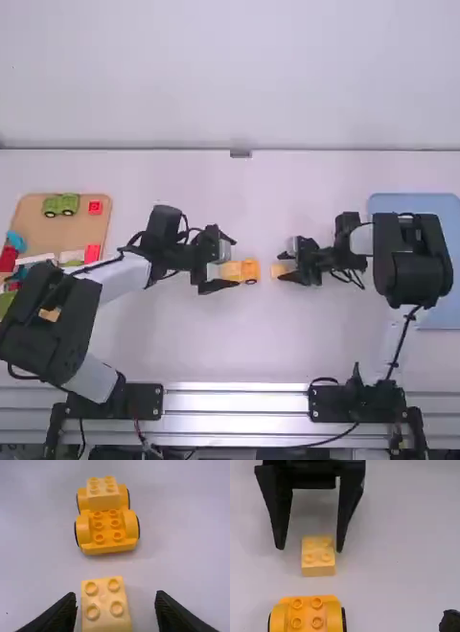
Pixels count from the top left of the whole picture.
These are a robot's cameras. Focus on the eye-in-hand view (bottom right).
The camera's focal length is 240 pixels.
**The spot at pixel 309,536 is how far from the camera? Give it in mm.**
247

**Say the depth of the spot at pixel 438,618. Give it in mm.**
218

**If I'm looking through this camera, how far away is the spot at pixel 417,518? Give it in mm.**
285

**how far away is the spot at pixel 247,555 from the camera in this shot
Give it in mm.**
253

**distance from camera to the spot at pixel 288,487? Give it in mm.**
245

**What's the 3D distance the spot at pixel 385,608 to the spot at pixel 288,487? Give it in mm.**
152

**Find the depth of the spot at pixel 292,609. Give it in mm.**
195

